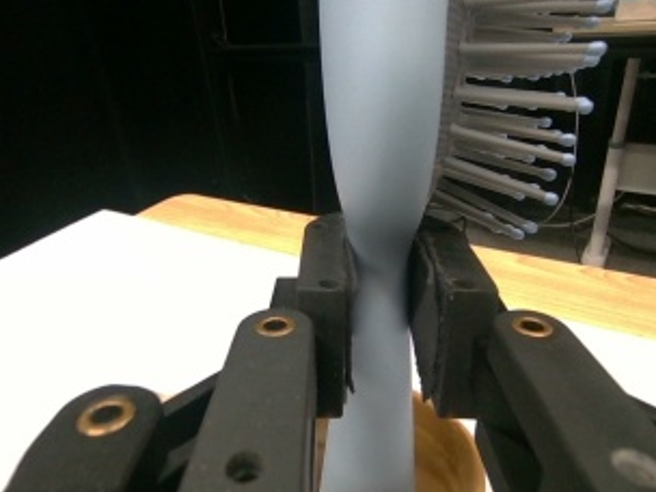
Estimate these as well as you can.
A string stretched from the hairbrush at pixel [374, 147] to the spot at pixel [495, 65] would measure 4.2 cm.
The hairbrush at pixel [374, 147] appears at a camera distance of 7.7 cm.
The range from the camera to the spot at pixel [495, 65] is 9.8 cm.
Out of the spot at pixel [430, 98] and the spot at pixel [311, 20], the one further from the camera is the spot at pixel [311, 20].
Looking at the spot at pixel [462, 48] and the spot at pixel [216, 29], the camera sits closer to the spot at pixel [462, 48].
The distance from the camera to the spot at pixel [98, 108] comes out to 113.2 cm.
